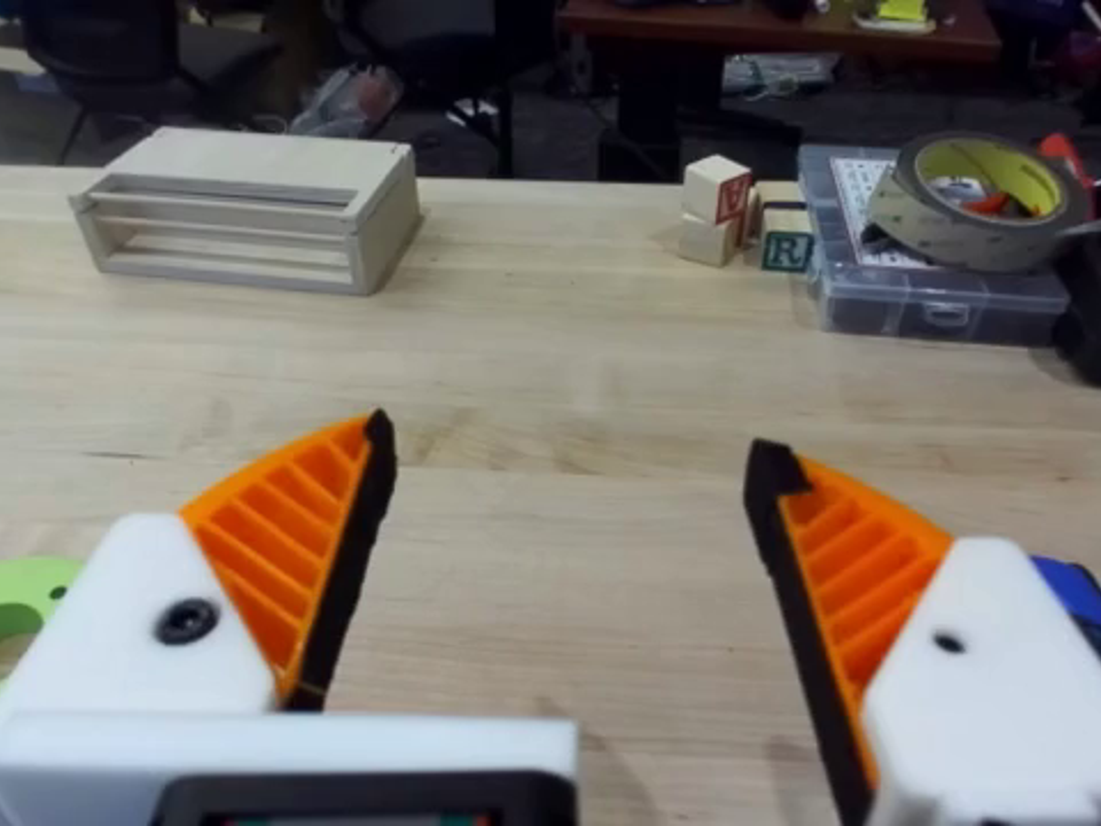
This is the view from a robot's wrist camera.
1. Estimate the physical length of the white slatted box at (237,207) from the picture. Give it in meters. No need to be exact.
About 0.21 m
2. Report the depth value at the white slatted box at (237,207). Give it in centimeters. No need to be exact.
About 52 cm
